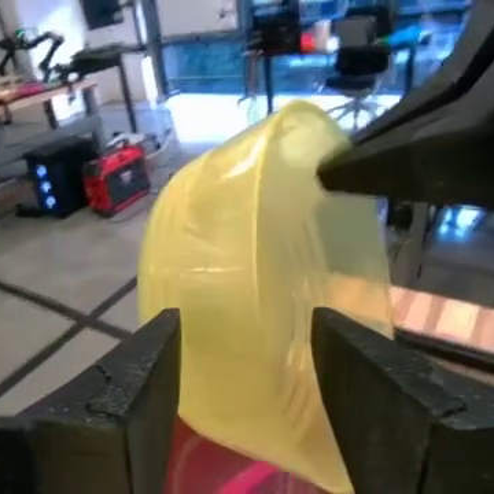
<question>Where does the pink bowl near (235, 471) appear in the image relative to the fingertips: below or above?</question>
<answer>Below.</answer>
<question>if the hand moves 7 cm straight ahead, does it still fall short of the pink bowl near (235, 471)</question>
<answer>Yes.</answer>
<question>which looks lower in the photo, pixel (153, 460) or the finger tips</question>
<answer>Pixel (153, 460).</answer>
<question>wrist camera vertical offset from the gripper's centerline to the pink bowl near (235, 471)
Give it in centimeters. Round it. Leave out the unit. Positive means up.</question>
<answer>-16</answer>
